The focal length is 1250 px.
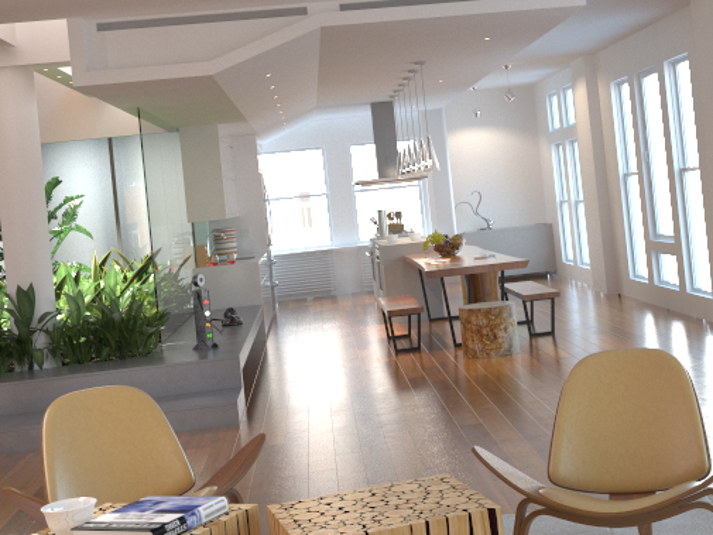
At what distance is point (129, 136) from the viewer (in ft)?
44.9

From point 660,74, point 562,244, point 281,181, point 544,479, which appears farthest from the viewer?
point 281,181

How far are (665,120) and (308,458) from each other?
584 centimetres

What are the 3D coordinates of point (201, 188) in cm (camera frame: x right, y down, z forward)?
(-159, -82, 1308)

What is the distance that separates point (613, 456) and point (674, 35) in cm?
718

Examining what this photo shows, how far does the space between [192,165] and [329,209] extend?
540 cm

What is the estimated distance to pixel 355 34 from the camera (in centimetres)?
882

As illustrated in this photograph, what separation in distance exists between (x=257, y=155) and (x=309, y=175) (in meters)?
2.81

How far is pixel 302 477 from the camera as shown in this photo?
6469 mm

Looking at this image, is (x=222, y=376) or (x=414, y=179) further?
(x=414, y=179)

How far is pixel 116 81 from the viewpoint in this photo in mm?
8214

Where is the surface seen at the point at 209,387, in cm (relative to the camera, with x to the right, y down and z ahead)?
(-100, 82, 885)

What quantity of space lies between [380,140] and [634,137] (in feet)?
13.1

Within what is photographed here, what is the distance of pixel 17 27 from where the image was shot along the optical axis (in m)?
9.27

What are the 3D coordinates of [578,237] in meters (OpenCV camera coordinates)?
(2.85, -0.38, 15.96)

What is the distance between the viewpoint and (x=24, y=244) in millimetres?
9379

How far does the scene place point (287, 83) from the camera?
11030 millimetres

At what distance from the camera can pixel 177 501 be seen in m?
3.71

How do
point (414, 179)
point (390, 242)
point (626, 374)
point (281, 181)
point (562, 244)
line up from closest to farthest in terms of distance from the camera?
point (626, 374) → point (390, 242) → point (414, 179) → point (562, 244) → point (281, 181)

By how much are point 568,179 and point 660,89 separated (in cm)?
464

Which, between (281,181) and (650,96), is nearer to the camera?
(650,96)

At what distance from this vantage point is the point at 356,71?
11437 millimetres

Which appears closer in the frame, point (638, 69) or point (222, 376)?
point (222, 376)
